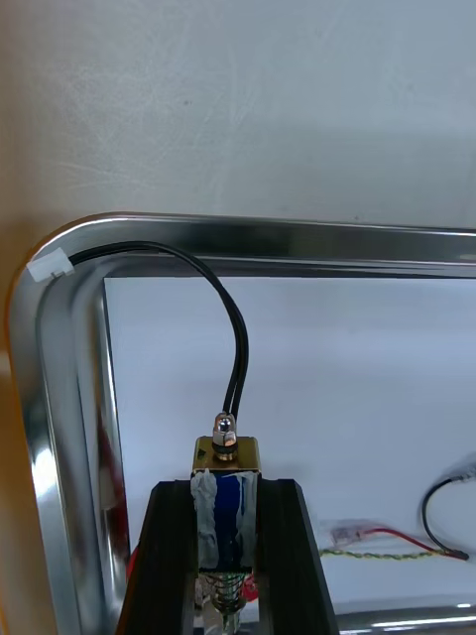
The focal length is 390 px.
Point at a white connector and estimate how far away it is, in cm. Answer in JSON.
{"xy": [50, 267], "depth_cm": 11.6}
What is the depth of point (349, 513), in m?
0.204
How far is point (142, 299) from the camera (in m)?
0.151
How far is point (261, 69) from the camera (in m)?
0.129
